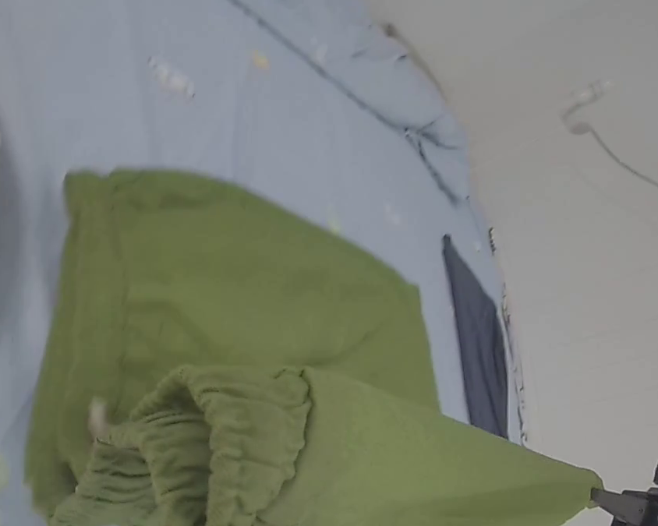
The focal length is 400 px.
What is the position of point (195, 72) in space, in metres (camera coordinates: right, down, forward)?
(-0.123, -0.197, 0.380)

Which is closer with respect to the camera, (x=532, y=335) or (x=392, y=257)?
(x=392, y=257)

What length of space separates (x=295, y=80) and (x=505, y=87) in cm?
140.4

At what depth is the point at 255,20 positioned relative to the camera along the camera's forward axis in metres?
0.560

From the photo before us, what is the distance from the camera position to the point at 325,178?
1.689 feet

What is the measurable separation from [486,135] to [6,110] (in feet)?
5.252

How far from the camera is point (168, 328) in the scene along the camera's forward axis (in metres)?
0.215

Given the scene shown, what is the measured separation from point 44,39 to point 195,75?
0.157 m

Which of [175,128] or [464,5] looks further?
[464,5]

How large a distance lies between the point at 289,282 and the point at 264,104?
238 millimetres

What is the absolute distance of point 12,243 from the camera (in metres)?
0.175

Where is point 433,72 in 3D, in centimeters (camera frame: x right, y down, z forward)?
(50.7, -86.9, 185.7)

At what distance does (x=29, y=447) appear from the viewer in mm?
139

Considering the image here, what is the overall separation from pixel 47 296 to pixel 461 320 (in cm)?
70.9

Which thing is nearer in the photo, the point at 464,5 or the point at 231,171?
the point at 231,171

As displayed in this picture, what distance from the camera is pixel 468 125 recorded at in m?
1.658

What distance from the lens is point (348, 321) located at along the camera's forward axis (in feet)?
1.319

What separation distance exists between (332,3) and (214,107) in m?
0.508

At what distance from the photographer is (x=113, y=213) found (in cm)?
22.6

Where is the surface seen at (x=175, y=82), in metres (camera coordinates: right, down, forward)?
(-0.132, -0.174, 0.348)

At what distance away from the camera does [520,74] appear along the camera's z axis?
1.625m

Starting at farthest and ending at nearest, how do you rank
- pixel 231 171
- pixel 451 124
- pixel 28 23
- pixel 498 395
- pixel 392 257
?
pixel 451 124 > pixel 498 395 > pixel 392 257 > pixel 231 171 > pixel 28 23

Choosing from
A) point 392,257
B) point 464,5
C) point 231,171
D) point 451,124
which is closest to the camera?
point 231,171
